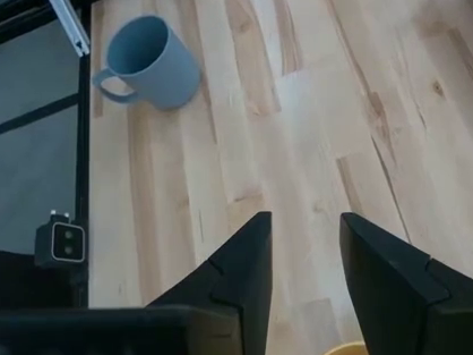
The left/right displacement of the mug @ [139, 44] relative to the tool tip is 7.4 in left.
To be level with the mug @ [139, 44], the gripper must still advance 15.3 in.
